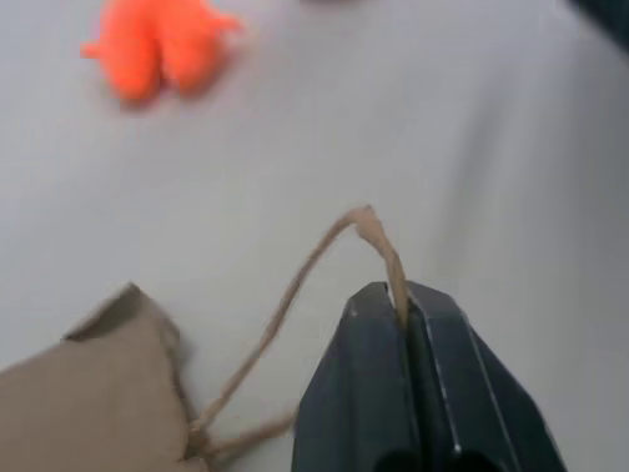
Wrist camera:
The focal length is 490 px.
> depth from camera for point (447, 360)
About 6 cm.
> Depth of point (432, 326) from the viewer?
About 7 cm.
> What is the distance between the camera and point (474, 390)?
About 6 cm.
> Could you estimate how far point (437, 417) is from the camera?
About 6 cm.
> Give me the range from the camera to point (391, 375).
About 6 cm.
